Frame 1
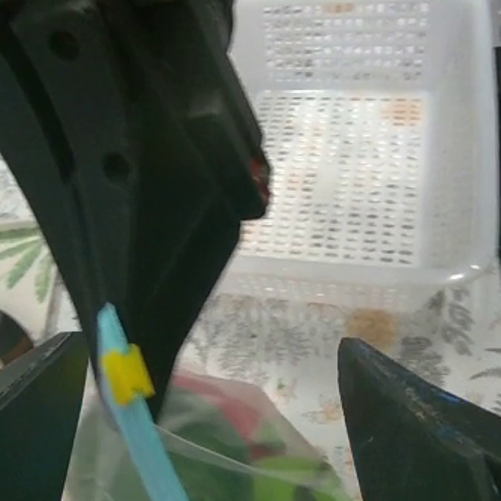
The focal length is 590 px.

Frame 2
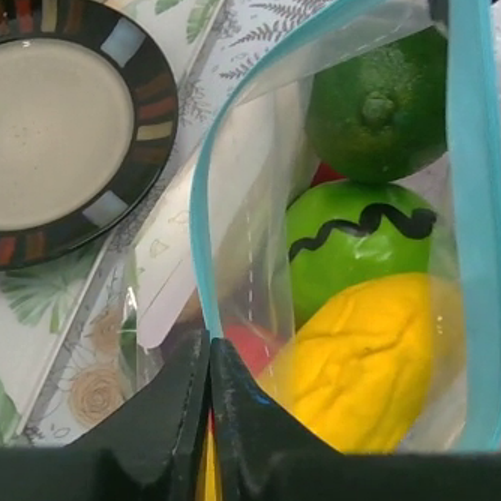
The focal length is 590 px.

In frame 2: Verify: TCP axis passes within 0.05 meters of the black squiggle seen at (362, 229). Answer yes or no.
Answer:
No.
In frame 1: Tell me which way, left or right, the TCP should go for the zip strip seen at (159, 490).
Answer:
Left.
